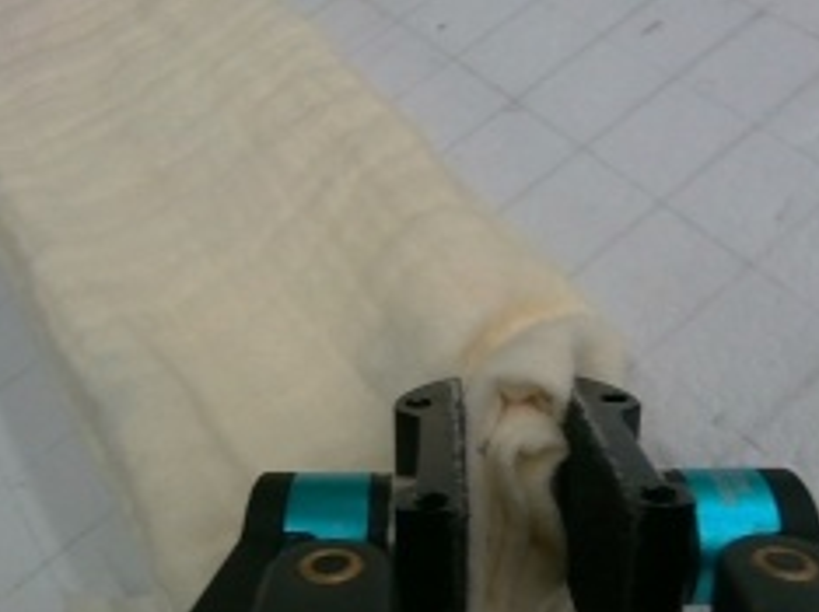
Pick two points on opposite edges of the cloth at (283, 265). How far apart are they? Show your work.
Physical span ≈ 7.7 cm
Edges: (98, 450), (415, 134)
Span in the image = √((415 - 98)² + (450 - 134)²) = 448 px
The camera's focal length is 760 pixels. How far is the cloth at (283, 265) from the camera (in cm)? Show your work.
Distance = focal length · physical span / span in the image = 760 · 7.7 / 448 = 13.1 cm
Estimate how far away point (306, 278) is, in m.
0.122
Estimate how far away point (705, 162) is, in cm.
13.4
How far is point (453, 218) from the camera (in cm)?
11.8
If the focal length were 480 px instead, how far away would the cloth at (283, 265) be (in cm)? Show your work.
Distance = focal length · physical span / span in the image = 480 · 7.7 / 448 = 8.2 cm
